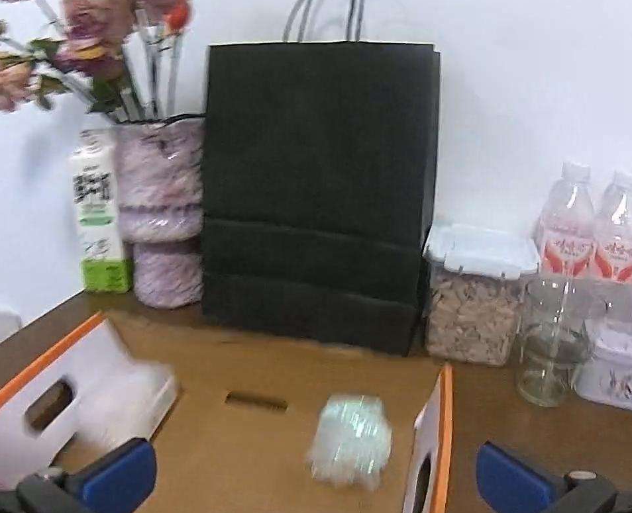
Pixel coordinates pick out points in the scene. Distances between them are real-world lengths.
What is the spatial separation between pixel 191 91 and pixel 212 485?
0.51 m

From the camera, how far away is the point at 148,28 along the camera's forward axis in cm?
47.1

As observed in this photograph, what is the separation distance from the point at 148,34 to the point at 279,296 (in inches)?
13.10

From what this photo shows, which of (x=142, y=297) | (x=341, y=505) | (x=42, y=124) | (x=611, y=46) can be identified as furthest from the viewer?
(x=42, y=124)

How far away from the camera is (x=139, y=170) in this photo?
1.830ft

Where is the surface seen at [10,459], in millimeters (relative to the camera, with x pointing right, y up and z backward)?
(-236, -146, -301)

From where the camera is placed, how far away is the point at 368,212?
0.50 meters

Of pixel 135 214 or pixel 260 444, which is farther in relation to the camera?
pixel 135 214

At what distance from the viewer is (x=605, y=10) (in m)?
0.44

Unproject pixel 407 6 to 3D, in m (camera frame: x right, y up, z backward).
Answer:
(0.105, 0.298, -0.521)

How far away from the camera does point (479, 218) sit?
0.57m

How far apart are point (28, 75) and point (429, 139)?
18.20 inches

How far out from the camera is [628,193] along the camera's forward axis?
47.5cm

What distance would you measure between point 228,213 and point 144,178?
0.11 meters

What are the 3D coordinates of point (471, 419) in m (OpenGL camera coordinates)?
(0.146, -0.149, -0.425)

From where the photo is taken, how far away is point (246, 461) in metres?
0.37

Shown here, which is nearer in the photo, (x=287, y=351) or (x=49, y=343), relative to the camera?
(x=287, y=351)

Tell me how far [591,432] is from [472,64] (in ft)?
1.36

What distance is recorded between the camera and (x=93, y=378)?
16.27 inches

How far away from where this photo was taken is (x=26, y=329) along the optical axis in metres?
0.57

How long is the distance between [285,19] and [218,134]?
182 mm

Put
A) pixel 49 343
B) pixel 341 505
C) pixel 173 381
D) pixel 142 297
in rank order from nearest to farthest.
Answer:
pixel 341 505 → pixel 173 381 → pixel 49 343 → pixel 142 297

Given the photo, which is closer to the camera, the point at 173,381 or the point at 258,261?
the point at 173,381
